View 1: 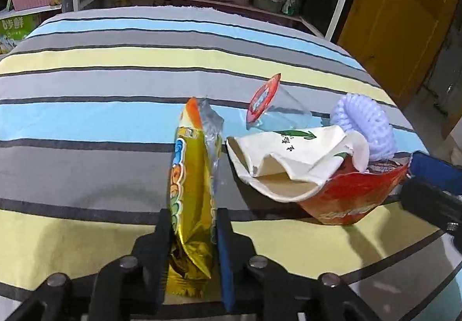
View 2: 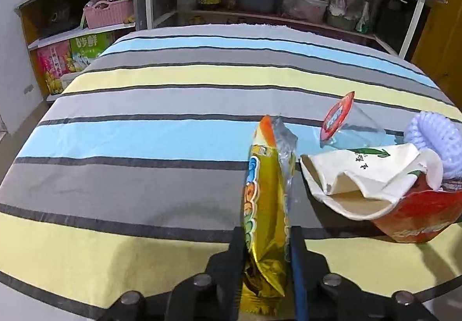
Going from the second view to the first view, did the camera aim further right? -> Yes.
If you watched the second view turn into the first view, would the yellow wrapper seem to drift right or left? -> Left.
